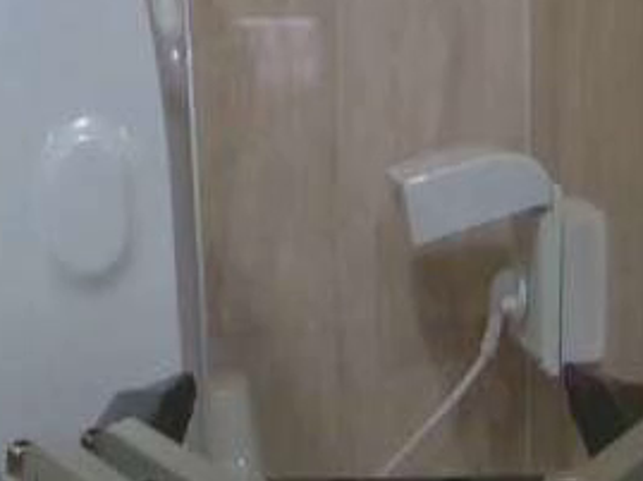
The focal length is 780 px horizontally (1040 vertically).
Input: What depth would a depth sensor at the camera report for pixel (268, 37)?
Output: about 62.6 centimetres
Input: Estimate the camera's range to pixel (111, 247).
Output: about 27.7 centimetres
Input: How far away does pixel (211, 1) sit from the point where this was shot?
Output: about 62.5 centimetres
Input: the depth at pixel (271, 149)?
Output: about 62.3 centimetres
